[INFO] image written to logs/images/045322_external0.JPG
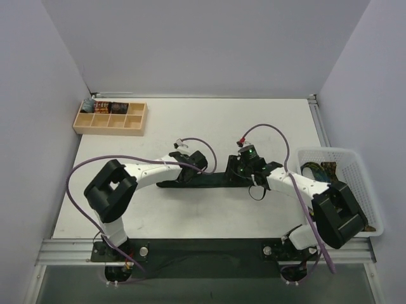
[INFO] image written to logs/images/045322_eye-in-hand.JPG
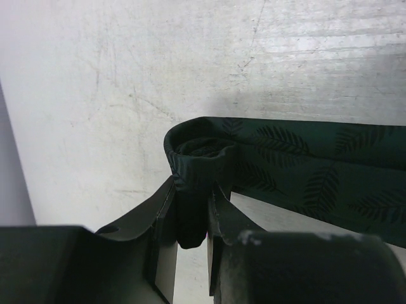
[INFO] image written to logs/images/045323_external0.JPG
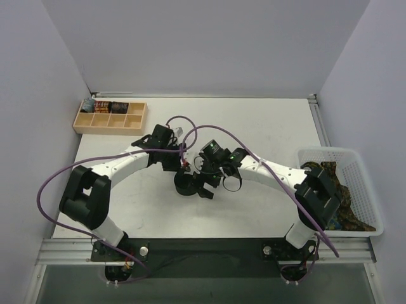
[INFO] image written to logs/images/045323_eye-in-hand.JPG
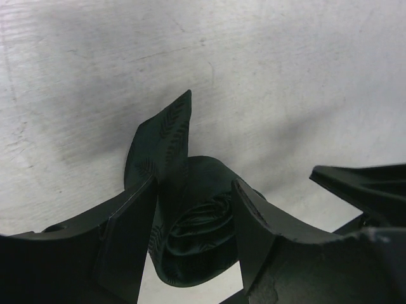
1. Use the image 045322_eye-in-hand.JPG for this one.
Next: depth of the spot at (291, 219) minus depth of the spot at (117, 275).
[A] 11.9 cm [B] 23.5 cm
A
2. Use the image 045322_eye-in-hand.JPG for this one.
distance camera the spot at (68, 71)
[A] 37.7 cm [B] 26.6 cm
B
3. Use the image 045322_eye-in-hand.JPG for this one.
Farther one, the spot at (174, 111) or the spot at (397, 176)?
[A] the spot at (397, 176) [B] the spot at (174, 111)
B
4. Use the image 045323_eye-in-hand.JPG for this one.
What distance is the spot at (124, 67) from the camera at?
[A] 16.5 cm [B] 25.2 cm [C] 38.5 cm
A
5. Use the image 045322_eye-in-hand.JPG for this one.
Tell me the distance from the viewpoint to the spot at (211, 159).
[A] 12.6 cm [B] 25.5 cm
A
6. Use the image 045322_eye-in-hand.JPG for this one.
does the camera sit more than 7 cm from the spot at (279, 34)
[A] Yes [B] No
A
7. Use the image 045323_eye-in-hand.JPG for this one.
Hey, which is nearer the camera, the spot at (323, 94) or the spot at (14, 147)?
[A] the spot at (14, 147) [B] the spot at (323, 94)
A
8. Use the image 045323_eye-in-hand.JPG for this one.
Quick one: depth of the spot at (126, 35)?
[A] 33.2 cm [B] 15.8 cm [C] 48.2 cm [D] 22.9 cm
B
